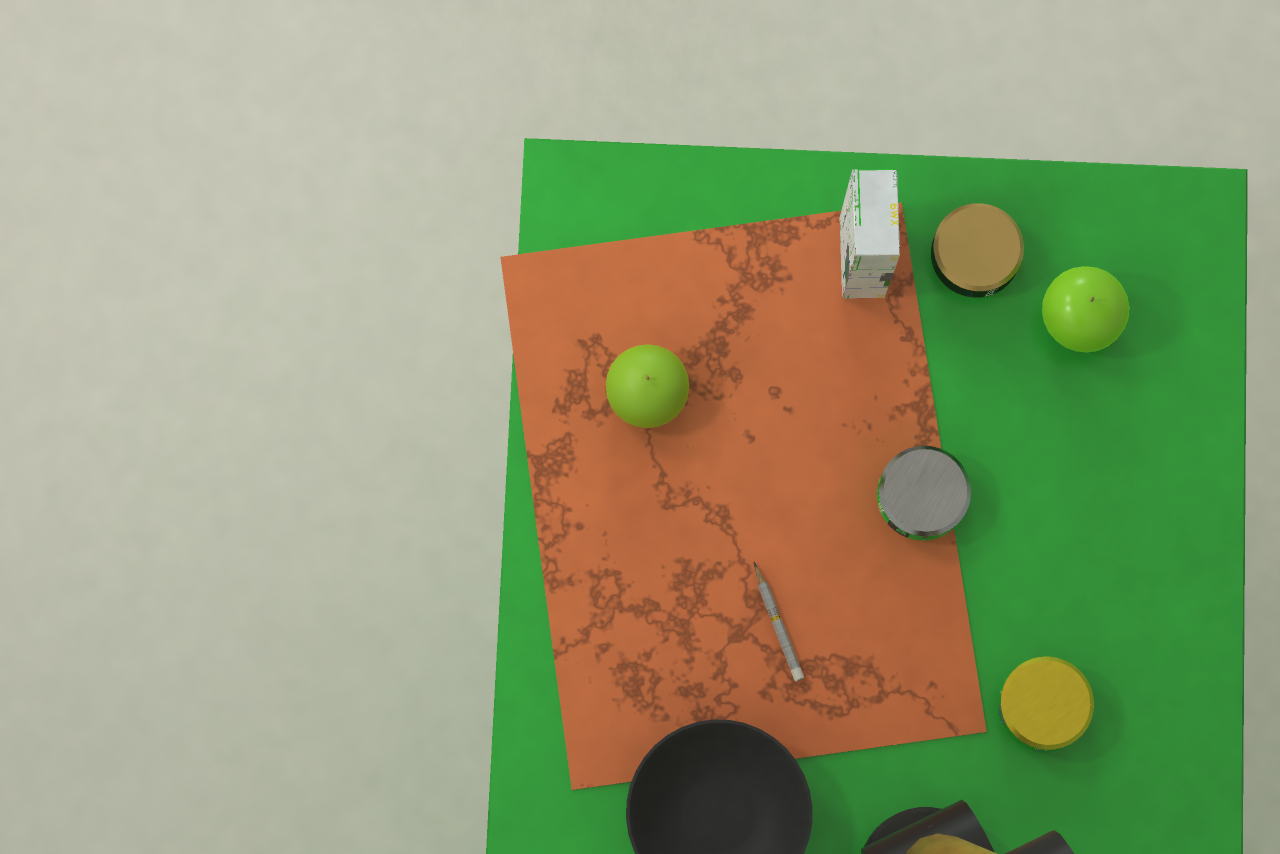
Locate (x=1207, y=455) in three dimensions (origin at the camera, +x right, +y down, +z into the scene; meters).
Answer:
(0.532, 0.027, 2.717)

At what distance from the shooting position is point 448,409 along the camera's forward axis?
11.587 feet

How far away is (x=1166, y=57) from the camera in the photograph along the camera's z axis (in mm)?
3611

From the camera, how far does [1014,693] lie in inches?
104.00

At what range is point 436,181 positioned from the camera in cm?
358.3

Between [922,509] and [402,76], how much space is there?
3.952ft

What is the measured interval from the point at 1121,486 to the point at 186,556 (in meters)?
1.276

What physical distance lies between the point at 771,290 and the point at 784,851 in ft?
1.730

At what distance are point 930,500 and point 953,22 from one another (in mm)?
1115

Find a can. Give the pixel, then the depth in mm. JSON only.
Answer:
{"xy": [977, 250], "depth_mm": 2716}

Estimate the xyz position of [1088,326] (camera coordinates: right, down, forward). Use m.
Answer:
(0.413, -0.093, 2.669)

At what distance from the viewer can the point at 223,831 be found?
344.0cm

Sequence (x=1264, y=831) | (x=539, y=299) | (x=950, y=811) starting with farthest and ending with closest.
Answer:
(x=1264, y=831) → (x=539, y=299) → (x=950, y=811)

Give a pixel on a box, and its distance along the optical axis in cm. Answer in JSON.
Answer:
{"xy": [869, 233], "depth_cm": 257.7}

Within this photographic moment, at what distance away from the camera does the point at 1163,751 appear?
2667mm

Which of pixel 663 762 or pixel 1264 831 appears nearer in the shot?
pixel 663 762

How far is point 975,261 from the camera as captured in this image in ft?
8.906

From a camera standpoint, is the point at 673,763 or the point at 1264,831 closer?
the point at 673,763

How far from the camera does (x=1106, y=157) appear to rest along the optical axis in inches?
141.26
